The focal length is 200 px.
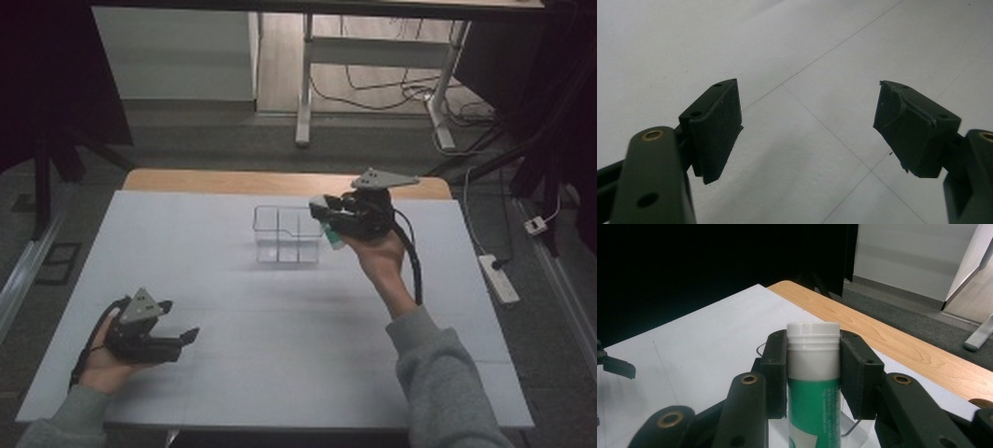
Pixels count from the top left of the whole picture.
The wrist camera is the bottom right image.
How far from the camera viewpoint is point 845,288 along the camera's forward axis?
1.799m

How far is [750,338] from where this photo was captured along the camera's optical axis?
0.402 metres

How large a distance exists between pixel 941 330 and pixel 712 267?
1.383 m

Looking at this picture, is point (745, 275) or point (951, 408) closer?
point (951, 408)

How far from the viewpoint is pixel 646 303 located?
0.767 m

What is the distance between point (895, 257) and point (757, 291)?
4.410 feet

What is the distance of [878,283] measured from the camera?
5.543 feet

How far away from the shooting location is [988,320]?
1.243 meters

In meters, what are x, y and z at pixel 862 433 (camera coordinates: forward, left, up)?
(0.243, -0.083, -0.117)

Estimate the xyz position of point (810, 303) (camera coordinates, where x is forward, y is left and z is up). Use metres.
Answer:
(0.511, -0.041, 0.082)

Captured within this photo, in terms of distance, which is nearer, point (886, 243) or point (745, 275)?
point (745, 275)

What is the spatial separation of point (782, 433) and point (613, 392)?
0.292 meters

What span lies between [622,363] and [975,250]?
6.078ft

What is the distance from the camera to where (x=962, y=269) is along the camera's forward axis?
129.2cm

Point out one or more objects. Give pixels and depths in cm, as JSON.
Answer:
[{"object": "white ribbed cap", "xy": [813, 378], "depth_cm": 8.9}]

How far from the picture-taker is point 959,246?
46.24 inches

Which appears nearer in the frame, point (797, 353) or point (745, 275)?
point (797, 353)

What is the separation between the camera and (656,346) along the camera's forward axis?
40.9 cm
